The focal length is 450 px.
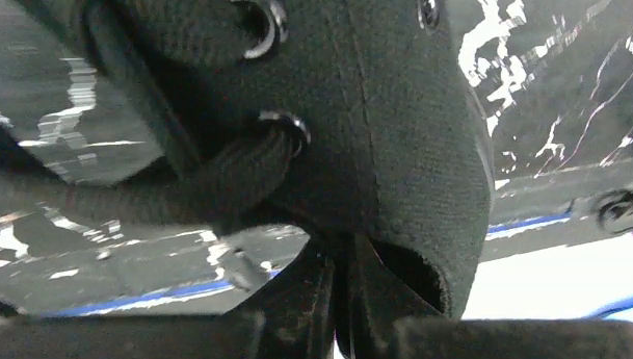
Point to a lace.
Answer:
(186, 190)

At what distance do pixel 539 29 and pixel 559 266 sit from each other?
33.6cm

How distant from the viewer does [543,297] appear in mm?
504

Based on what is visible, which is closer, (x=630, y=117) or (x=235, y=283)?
(x=630, y=117)

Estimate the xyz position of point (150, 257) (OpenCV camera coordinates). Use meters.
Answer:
(-0.088, 0.042, 0.247)

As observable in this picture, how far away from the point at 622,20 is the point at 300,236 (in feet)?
0.615

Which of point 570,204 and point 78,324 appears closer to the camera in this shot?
point 78,324

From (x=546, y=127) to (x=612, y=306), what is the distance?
605mm

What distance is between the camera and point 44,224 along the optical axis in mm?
199

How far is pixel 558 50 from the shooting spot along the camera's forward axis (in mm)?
175

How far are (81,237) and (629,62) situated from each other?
262 millimetres

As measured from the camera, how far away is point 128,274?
257 mm

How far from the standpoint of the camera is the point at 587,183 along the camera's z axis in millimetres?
284

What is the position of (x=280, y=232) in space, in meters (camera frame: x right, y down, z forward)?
(-0.020, 0.030, 0.254)

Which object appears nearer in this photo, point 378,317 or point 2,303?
point 378,317

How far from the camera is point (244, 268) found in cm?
27.3

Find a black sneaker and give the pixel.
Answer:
(384, 81)

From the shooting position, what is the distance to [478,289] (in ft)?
1.386

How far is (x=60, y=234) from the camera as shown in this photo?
0.209 metres
